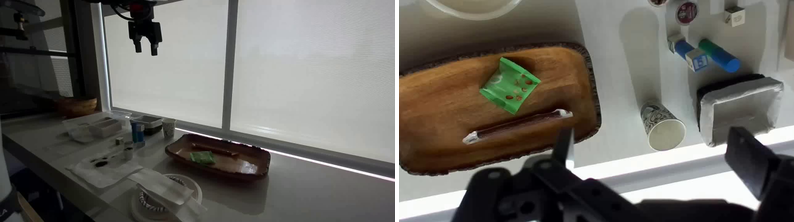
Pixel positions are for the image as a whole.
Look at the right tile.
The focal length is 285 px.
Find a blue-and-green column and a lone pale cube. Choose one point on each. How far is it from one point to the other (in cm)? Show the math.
Blue-and-green column: at (718, 54), depth ≈ 58.1 cm
Lone pale cube: at (734, 16), depth ≈ 59.4 cm
Offset in the image plane ≈ 9.1 cm
Depth offset = 59.4 - 58.1 = 1.3 cm
Straight-line distance = √(offset in the image plane² + depth offset²) = √(9.1² + 1.3²) = 9.2 cm
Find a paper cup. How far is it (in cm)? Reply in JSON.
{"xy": [663, 125], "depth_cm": 62.2}
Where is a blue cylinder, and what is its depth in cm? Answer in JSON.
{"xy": [682, 48], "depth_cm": 57.9}
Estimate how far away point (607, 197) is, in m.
0.089
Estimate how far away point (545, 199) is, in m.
0.115
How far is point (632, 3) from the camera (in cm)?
57.7
